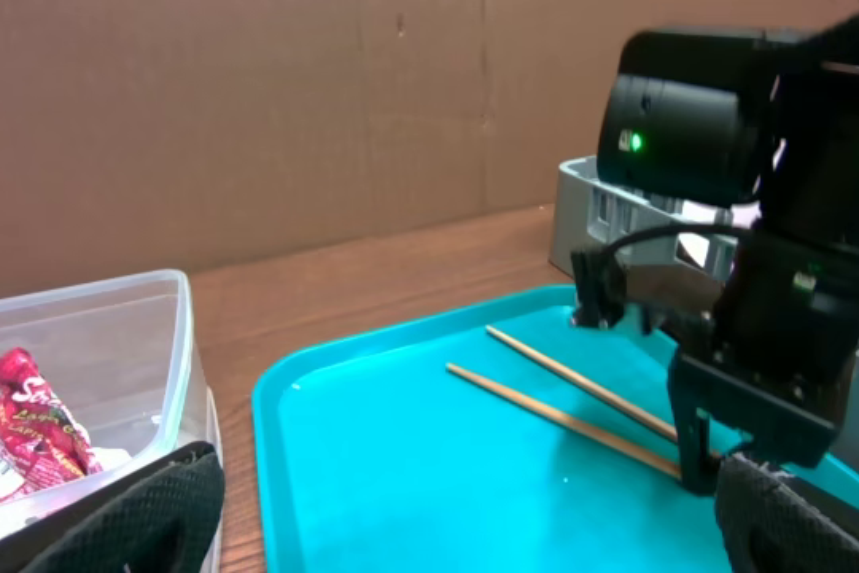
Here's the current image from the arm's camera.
the red wrapper approach-axis distance ahead of gripper = 11.8 centimeters.
lateral gap from the gripper to the red wrapper = Left 21.3 centimeters.
